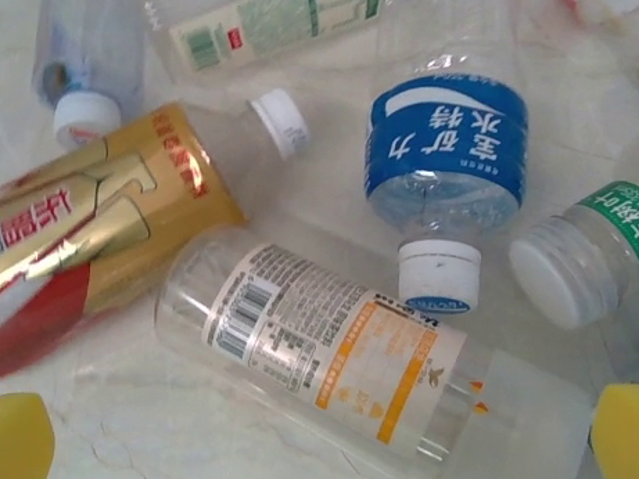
Distance from the white-and-orange-labelled bottle at pixel column 345, row 364 to the spot at column 74, row 357, in millimeters? Roughly is fine.
around 146 mm
What's the z-distance of the white-and-orange-labelled bottle at pixel column 345, row 364 from the camera, in millimeters? Roughly is fine.
around 180 mm
Is the spot at column 290, row 36 at a shallower depth than the spot at column 254, row 274?
no
How far from the camera would you say the spot at column 233, row 281 is, in millimeters? Roughly is fine.
around 198 mm
Report the depth value at the spot at column 458, row 388. (in millimeters) Roughly is fine.
around 173 mm
Range to the spot at column 74, row 357, in millimeters? Roughly is fine.
around 257 mm
